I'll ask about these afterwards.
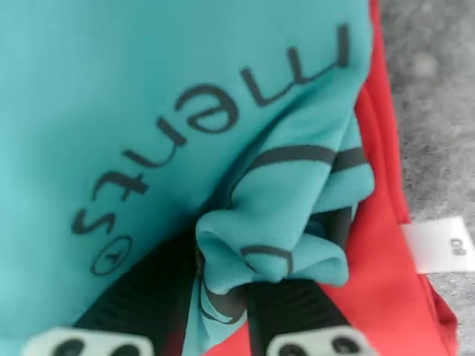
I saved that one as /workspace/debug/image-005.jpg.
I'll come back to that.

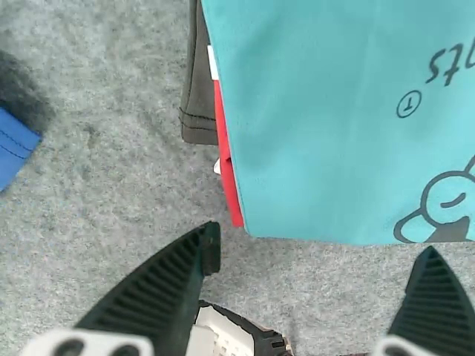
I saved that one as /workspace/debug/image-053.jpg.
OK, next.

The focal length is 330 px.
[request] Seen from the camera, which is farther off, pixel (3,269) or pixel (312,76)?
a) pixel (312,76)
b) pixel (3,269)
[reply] b) pixel (3,269)
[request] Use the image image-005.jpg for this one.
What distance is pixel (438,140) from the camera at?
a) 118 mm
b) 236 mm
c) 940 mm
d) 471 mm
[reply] a) 118 mm
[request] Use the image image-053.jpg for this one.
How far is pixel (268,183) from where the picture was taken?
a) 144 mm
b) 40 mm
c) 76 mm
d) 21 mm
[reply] a) 144 mm
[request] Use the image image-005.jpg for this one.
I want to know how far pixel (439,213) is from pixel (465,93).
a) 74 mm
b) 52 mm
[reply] b) 52 mm
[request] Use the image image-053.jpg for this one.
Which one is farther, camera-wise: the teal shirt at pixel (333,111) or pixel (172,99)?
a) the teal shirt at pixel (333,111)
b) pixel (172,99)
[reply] b) pixel (172,99)
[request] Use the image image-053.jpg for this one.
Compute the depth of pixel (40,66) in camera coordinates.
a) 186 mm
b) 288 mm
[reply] a) 186 mm
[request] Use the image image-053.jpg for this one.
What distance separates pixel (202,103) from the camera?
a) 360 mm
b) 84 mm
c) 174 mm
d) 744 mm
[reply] c) 174 mm
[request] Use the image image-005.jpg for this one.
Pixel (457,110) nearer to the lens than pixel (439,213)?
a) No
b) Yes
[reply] b) Yes
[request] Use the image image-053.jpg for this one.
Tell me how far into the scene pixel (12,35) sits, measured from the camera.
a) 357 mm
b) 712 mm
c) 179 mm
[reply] c) 179 mm
